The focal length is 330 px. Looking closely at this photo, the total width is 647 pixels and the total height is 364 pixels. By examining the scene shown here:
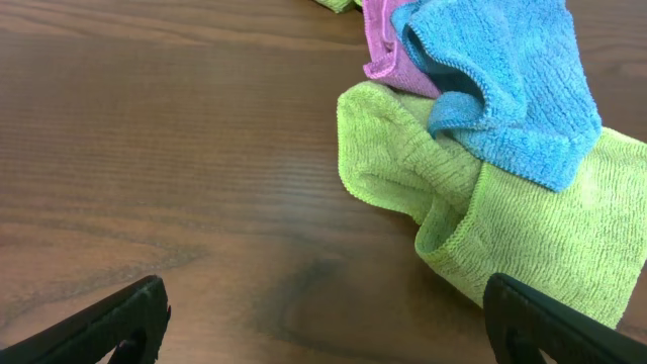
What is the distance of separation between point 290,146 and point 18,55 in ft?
0.74

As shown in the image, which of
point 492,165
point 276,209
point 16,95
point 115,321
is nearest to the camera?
point 115,321

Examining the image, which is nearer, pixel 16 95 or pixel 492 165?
pixel 492 165

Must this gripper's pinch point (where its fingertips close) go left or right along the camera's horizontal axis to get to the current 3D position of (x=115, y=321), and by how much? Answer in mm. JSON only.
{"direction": "left", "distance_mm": 46}

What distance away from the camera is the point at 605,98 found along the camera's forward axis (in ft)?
0.89

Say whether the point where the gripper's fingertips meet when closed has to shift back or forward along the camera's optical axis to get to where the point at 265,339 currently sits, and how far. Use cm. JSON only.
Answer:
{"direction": "forward", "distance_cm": 7.1}

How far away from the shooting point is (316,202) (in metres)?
0.21

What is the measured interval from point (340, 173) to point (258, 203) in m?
0.06

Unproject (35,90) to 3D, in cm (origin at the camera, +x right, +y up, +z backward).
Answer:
(-20.7, 6.6, -23.7)

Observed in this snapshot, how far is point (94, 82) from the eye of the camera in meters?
0.24

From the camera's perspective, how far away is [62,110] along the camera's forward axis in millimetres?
230

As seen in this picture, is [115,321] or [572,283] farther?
[572,283]

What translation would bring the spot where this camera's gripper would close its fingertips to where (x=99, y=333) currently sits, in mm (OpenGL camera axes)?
(-46, 3, 27)

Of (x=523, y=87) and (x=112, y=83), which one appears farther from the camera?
(x=112, y=83)

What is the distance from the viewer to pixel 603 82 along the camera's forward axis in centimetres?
28.3

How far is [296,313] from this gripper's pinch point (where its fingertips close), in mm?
87

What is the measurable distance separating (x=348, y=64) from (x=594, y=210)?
0.20 m

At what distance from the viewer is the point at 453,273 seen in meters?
0.15

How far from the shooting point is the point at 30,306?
166 millimetres

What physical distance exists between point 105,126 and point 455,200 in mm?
231

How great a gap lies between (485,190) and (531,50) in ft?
0.38

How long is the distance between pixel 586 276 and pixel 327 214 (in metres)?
0.14

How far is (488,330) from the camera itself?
3.71 inches

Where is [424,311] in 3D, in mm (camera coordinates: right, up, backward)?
(56, -71, -178)

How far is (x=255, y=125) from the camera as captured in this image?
0.23 metres

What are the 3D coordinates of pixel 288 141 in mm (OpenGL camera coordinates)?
(-22, 27, -229)

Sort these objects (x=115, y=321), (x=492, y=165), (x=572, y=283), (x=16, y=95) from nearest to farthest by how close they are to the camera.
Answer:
(x=115, y=321) < (x=572, y=283) < (x=492, y=165) < (x=16, y=95)
